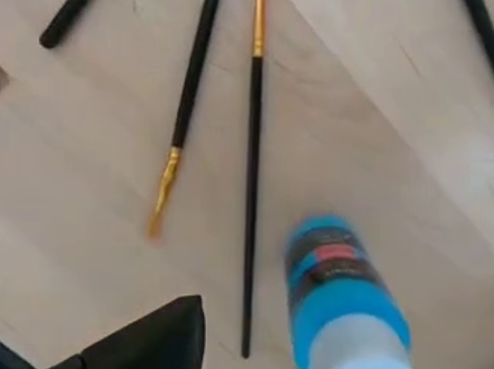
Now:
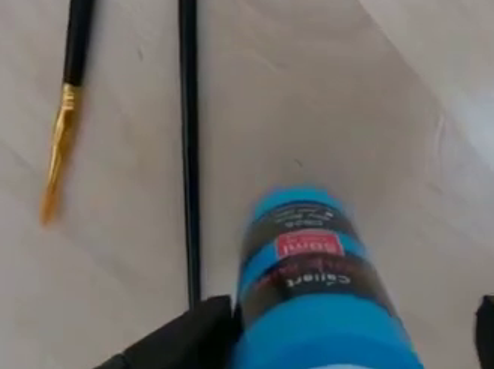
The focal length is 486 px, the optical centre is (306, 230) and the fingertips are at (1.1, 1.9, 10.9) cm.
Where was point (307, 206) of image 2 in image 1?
[333, 230]
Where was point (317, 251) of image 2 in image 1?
[340, 257]
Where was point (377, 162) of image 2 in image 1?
[379, 201]
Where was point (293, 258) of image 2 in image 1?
[325, 261]
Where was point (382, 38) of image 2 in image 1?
[384, 120]
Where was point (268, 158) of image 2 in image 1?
[305, 197]
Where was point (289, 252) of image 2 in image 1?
[322, 258]
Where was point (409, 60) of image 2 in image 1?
[401, 134]
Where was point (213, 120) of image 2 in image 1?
[269, 172]
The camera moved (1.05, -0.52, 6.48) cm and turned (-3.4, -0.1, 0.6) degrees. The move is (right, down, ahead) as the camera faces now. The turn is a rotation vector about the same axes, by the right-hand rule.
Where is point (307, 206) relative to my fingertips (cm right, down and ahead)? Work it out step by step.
In image 1: (333, 230)
Lens distortion: small
With the camera's turn undone = (333, 230) rotated by (3.4, 0.1, -0.6) degrees = (334, 201)
Parallax in x = 334 - 307 = 27 px
Pixels from centre = 334 - 306 = 28 px
Depth = (focal length * move right - pixels from centre * move ahead) / parallax = (486 * 1.05 - 28 * 6.48) / 27 = (510.3 - 181.44) / 27 = 328.86 / 27 = 12.2 cm
Right of the camera = (x - centre x) * depth / focal length = (307 - 306) * 12.2 / 486 = 0.0 cm
Down from the camera = (y - centre y) * depth / focal length = (206 - 230) * 12.2 / 486 = -0.6 cm
Offset = (right, down, depth) - fingertips = (0.0, -0.6, 12.2) - (1.1, 1.9, 10.9) = (-1.1, -2.5, 1.3) cm
Between the fingers? no
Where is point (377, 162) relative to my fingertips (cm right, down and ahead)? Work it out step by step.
In image 1: (379, 201)
Lens distortion: small
With the camera's turn undone = (379, 201) rotated by (3.4, 0.1, -0.6) degrees = (380, 171)
Parallax in y = 171 - 162 = 9 px, too small to triangulate
Estimated depth ≈ 14.5 cm
Right of the camera = (x - centre x) * depth / focal length = (377 - 306) * 14.5 / 486 = 2.1 cm
Down from the camera = (y - centre y) * depth / focal length = (162 - 230) * 14.5 / 486 = -2.0 cm
Offset = (right, down, depth) - fingertips = (2.1, -2.0, 14.5) - (1.1, 1.9, 10.9) = (1.0, -3.9, 3.6) cm
Between the fingers? no
